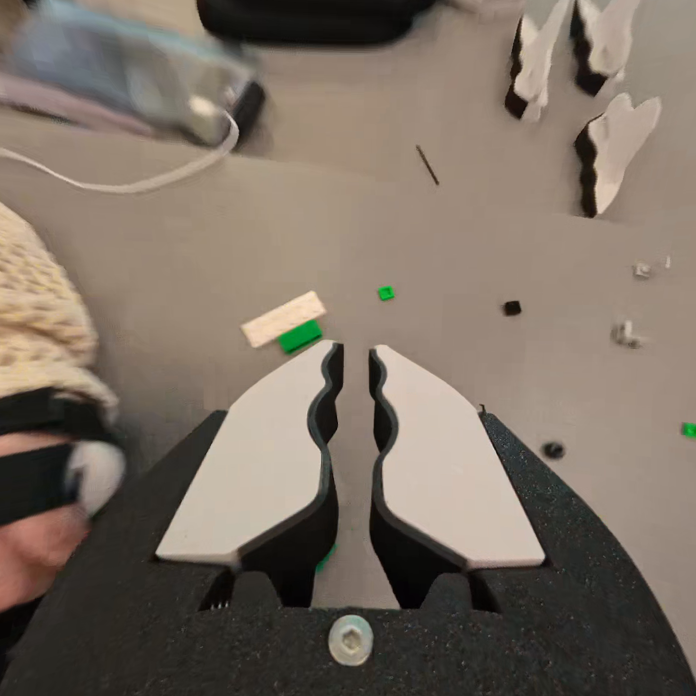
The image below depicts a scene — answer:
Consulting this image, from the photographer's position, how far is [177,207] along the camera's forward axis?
26.1 cm

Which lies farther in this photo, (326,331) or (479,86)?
(479,86)

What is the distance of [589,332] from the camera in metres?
0.236

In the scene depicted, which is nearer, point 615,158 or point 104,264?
point 104,264

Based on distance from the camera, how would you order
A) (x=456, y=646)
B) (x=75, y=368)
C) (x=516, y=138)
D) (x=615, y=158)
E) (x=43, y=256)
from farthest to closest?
(x=516, y=138), (x=615, y=158), (x=43, y=256), (x=75, y=368), (x=456, y=646)

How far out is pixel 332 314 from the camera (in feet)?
0.783

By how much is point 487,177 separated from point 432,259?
0.106 metres

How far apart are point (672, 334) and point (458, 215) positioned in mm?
154

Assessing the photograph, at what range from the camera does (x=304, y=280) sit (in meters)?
0.246

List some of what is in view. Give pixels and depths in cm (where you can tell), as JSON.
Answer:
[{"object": "table", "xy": [441, 242], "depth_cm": 25.5}, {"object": "white lego plate", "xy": [283, 318], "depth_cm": 23.4}, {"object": "white cable", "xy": [147, 185]}]

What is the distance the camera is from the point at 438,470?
7.6 cm

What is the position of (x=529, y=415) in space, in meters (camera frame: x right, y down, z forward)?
(0.107, 0.041, 0.220)

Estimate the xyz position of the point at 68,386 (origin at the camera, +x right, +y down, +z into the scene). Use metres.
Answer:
(-0.126, 0.019, 0.174)

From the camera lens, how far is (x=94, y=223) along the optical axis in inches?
10.09

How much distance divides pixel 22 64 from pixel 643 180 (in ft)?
1.596

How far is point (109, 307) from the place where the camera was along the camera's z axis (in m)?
0.238

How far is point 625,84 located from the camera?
13.30 inches

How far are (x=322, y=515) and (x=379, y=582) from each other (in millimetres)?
157
